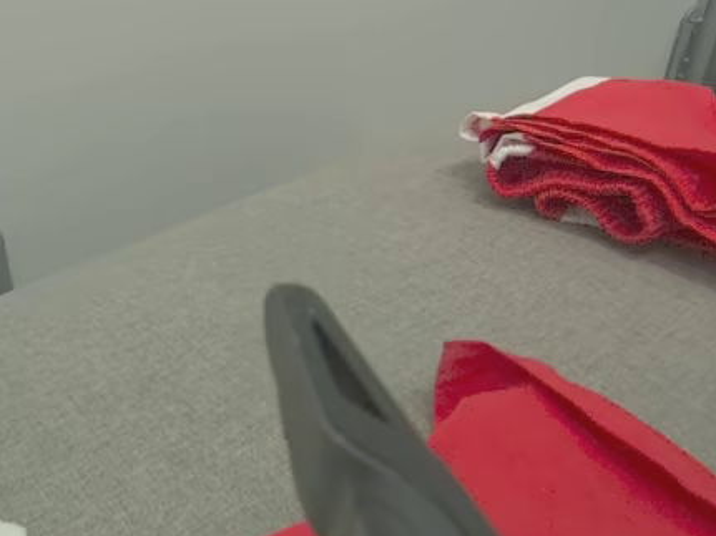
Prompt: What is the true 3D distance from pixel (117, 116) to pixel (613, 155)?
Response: About 39.8 centimetres, straight-line.

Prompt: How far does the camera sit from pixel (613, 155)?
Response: Estimated at 42.5 centimetres.

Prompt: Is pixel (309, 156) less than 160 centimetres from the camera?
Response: Yes

